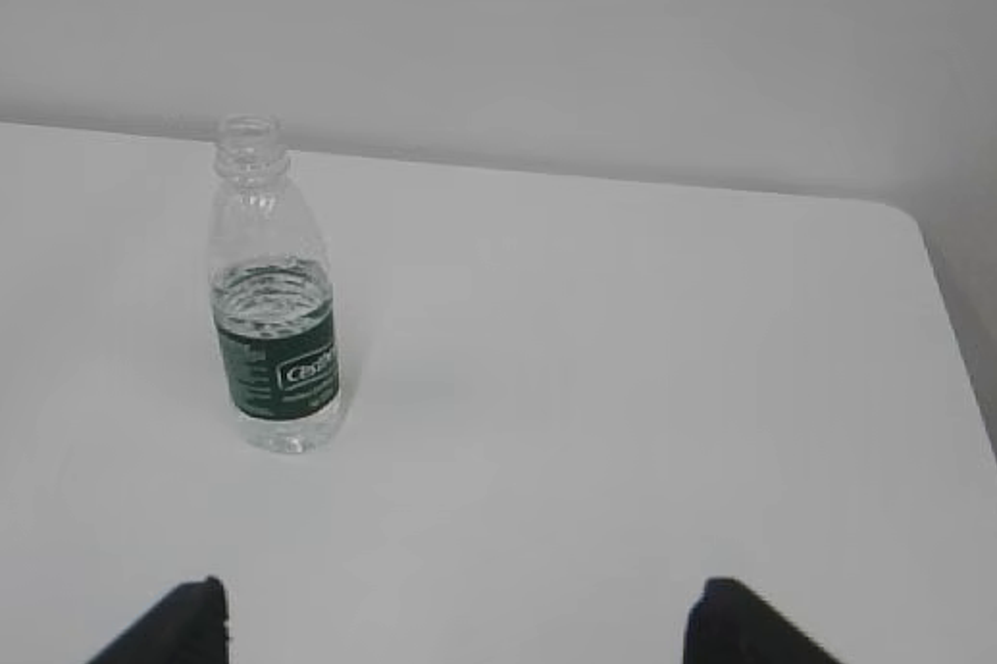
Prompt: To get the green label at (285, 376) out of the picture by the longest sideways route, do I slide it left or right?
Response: right

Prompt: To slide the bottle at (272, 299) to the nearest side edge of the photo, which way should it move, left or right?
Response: left

